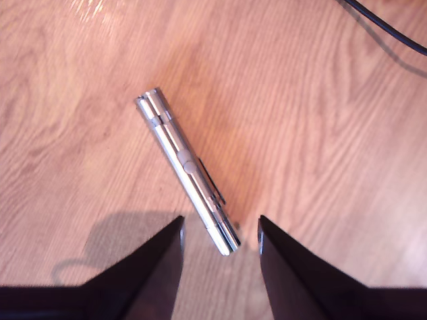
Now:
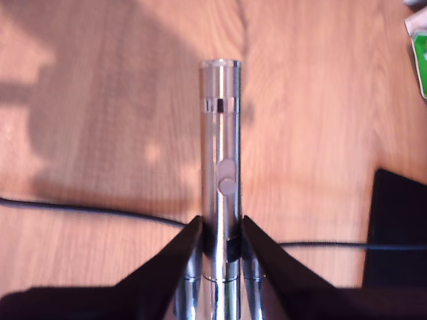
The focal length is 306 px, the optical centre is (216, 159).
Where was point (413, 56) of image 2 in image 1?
out of view
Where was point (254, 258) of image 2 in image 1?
on the gripper
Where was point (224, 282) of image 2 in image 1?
moved
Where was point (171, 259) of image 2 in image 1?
on the gripper
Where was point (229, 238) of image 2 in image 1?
moved
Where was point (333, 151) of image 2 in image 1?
out of view
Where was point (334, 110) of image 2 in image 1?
out of view
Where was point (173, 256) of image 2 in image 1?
on the gripper
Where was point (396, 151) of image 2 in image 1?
out of view
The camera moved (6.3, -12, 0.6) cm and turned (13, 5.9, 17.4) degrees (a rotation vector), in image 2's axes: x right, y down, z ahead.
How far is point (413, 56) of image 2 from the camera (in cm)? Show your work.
In image 1: out of view, so can't triangulate
Depth ≈ 33.8 cm
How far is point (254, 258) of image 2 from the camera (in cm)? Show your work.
In image 1: it moves with the camera, so can't triangulate
Depth ≈ 9.8 cm
